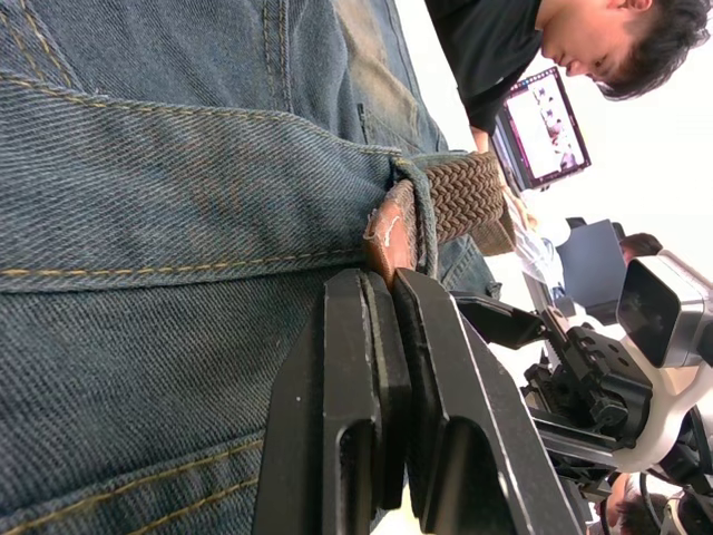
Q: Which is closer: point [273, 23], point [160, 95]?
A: Point [160, 95].
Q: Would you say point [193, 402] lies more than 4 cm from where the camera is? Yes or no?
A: Yes.
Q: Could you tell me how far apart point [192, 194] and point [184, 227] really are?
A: 0.8 cm.
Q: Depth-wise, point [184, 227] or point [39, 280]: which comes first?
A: Point [39, 280].
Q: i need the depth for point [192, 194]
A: 9.8 cm.
